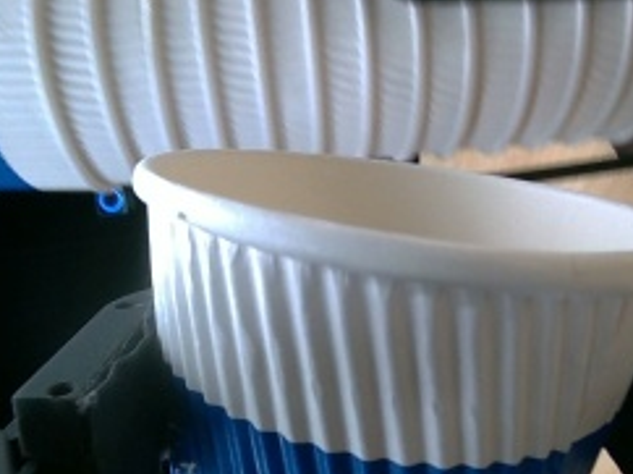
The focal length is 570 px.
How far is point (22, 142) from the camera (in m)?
0.175
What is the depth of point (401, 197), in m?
0.141
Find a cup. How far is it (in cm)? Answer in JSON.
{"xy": [409, 312], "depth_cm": 5.4}
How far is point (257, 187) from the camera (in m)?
0.117
